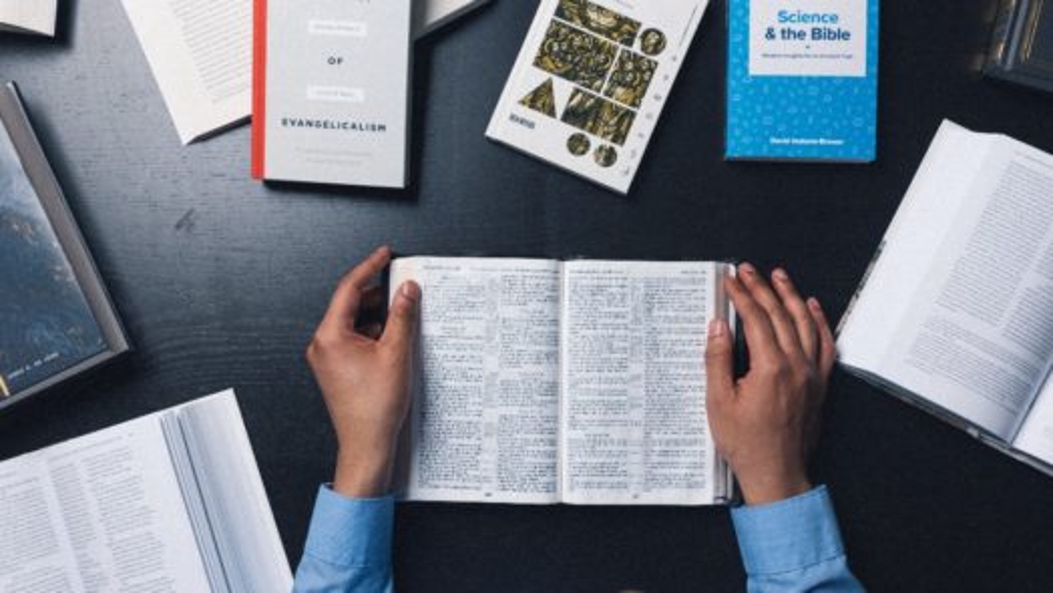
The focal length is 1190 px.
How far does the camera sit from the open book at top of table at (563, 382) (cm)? I'd say 103.6 centimetres.
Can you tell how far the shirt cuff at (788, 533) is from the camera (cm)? 100.1 centimetres or so.
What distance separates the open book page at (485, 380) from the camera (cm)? Somewhere near 103.4 centimetres.
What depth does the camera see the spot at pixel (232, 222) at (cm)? Roughly 105.2 centimetres.
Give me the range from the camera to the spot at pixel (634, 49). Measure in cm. Roughly 104.0 centimetres from the viewpoint.
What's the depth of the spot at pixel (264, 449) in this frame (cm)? About 104.4 centimetres from the camera.
